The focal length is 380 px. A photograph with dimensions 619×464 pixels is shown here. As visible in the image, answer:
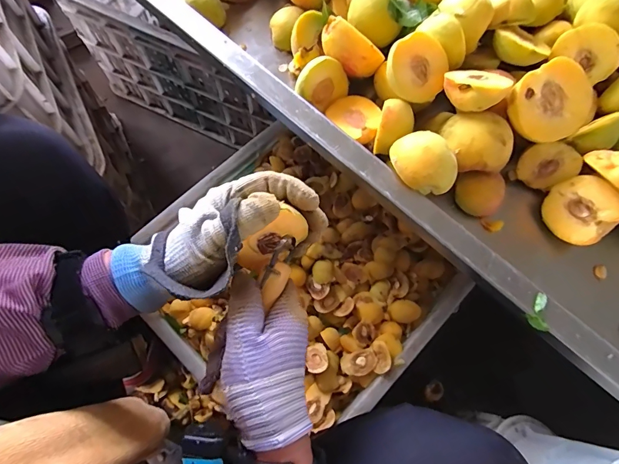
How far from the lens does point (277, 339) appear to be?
271 millimetres

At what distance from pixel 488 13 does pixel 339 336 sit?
0.392 m

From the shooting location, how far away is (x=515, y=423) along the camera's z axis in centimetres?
44.5

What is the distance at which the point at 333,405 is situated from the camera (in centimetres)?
46.6

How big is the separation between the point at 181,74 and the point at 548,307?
679 mm

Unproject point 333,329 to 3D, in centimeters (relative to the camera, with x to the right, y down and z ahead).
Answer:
(3.0, 12.5, 48.9)

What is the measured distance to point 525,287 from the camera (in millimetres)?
320

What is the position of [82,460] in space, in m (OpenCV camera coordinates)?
(-0.148, 0.149, 0.247)

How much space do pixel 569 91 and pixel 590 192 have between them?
3.89 inches

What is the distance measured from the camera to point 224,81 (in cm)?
68.7

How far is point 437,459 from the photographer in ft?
0.975

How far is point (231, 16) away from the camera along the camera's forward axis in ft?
1.568

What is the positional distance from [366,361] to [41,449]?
331 millimetres

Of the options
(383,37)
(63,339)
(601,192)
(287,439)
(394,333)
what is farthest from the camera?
(394,333)

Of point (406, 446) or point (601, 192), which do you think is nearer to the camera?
point (406, 446)

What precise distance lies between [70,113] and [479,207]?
1.823 feet

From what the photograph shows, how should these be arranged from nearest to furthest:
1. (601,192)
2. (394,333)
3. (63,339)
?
1. (63,339)
2. (601,192)
3. (394,333)

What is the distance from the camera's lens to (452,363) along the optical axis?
753mm

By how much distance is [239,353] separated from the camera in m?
0.264

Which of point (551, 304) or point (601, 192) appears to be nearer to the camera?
point (551, 304)

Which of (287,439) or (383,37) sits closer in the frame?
(287,439)

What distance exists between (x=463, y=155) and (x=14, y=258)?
39.3 centimetres

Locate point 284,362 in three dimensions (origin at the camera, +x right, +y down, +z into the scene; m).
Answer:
(-0.018, 0.092, 0.266)
